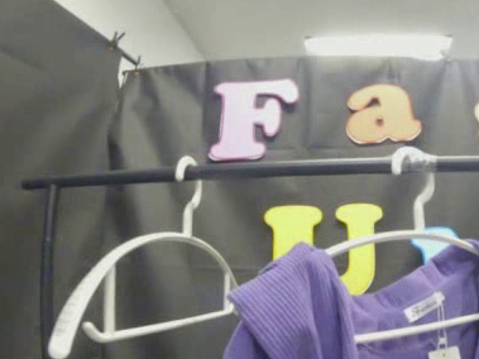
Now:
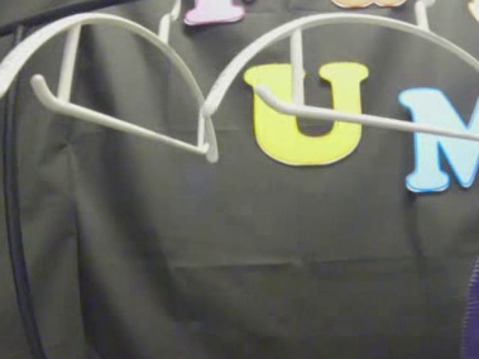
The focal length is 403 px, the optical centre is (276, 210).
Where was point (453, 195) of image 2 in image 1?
hidden
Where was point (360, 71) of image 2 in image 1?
[374, 211]
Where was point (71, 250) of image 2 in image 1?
out of view
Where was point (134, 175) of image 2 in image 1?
[159, 303]
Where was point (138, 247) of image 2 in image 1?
out of view
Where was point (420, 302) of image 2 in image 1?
out of view
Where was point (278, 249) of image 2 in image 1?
out of view
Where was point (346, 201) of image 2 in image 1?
hidden
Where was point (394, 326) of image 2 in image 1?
out of view
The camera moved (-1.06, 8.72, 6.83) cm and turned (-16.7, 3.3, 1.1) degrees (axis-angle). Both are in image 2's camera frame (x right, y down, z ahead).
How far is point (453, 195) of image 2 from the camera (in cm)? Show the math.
Same point in image 1: hidden, so can't triangulate
Depth ~ 92.5 cm
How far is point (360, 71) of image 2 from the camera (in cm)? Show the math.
Same point in image 1: (374, 211)
Lens distortion: too large to triangulate
Depth ~ 102.0 cm
